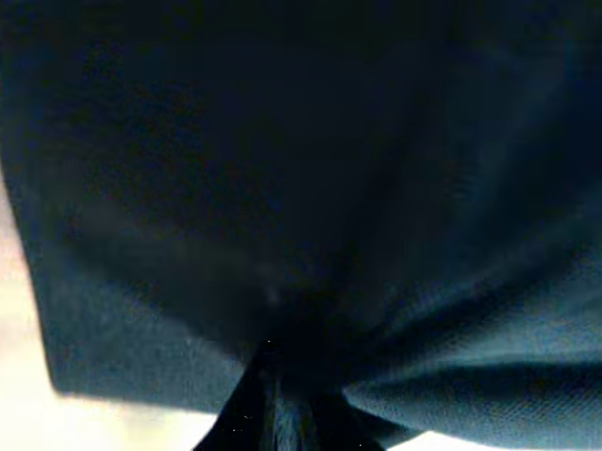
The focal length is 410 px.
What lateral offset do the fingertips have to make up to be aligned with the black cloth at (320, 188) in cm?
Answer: Right 0.7 centimeters.
